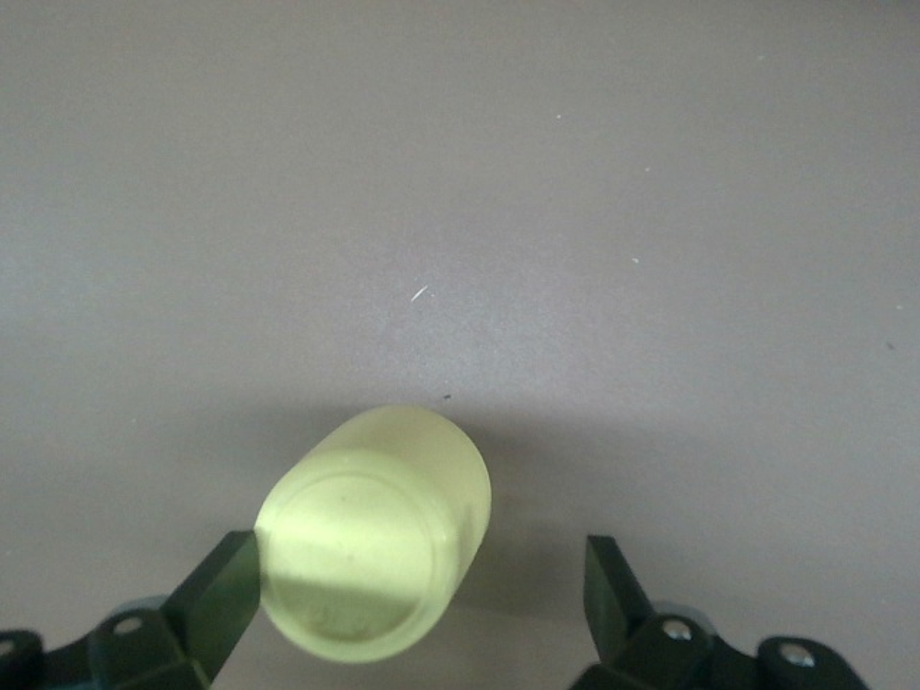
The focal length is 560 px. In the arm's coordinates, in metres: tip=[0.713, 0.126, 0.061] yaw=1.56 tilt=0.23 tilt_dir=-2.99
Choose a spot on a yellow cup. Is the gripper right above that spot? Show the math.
Yellow cup: at (375, 546)
Where the gripper would land: (427, 549)
Offset right in the image ≈ -0.011 m
Offset up in the image ≈ 0.006 m
Image right, in the arm's axes = (cos(yaw), sin(yaw)) = (cos(1.56), sin(1.56)) = (0.011, 1.000)
Image up, in the arm's axes = (-sin(yaw), cos(yaw)) = (-1.000, 0.011)
Move = offset right × image right + offset up × image up = -0.011 × (0.011, 1.000) + 0.006 × (-1.000, 0.011) = (-0.006, -0.011) m
Goal = tip + move = (0.713, 0.126) + (-0.006, -0.011) = (0.707, 0.115) m
Length of the move = √((-0.006)² + (-0.011)²) = 0.013 m
Lined up (within 0.02 m)? 0.013 < 0.02, so yes
